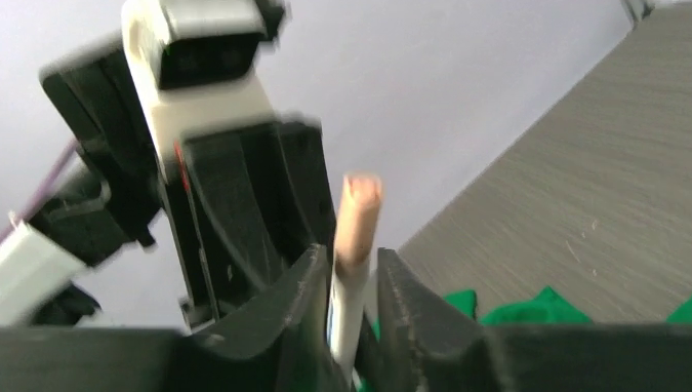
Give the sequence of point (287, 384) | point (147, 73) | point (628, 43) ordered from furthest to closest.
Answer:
point (628, 43), point (147, 73), point (287, 384)

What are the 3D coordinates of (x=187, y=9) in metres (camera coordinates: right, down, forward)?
(-0.057, -0.067, 0.162)

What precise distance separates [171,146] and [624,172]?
0.510 metres

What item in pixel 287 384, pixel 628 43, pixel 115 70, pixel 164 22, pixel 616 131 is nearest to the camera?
pixel 287 384

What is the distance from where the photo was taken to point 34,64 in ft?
1.933

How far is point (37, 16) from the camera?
22.53 inches

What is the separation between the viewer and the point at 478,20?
0.695 meters

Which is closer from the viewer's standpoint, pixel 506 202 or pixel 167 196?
pixel 167 196

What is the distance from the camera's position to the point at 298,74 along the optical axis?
0.664 meters

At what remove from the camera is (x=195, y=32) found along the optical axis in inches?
6.37

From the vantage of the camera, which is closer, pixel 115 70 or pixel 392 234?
pixel 115 70

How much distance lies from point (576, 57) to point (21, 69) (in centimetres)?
83.9

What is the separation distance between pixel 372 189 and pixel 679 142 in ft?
1.677

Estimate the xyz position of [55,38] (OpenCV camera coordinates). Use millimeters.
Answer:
(-377, -205, 586)

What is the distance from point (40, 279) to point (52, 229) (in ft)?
0.268

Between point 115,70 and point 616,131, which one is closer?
point 115,70

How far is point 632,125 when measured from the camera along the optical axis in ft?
1.808

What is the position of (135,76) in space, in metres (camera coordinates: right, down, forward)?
(-0.089, -0.051, 0.191)

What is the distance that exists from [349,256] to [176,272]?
0.645 meters

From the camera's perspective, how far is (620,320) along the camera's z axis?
392mm

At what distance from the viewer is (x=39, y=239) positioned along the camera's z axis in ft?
1.027

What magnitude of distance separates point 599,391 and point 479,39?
2.458 ft

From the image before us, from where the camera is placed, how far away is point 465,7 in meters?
0.684
